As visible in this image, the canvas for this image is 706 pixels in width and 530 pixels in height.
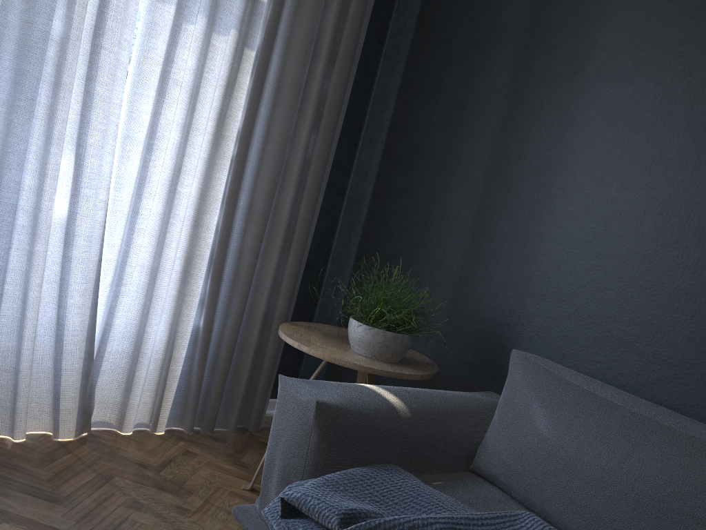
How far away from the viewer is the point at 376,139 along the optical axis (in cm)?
294

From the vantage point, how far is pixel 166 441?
2453 millimetres

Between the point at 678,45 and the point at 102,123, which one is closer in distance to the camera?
the point at 678,45

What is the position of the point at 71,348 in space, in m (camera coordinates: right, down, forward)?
(-1.00, 0.26, 2.18)

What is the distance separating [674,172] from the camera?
5.93 feet

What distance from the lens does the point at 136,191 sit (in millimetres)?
2240

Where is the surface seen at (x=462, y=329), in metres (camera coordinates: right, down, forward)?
(0.42, 0.21, 2.34)

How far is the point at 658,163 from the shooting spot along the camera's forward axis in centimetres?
185

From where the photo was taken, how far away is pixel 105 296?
230cm

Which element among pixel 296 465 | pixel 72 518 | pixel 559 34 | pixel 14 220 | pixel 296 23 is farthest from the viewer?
pixel 296 23

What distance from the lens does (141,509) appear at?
75.5 inches

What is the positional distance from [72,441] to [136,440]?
9.2 inches

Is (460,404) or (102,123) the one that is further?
(102,123)

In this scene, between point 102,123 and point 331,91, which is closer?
point 102,123

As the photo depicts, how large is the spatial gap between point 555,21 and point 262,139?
121 cm

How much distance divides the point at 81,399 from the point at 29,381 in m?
0.21

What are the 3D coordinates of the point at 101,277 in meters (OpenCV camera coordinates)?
(-0.93, 0.01, 2.27)

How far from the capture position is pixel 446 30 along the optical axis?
267cm

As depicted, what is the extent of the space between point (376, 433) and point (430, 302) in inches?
38.5

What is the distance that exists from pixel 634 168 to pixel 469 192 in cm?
67

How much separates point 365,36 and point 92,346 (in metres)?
1.86

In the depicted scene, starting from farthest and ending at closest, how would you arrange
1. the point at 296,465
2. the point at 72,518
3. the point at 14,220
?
the point at 14,220 → the point at 72,518 → the point at 296,465

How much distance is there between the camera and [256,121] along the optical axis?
245cm
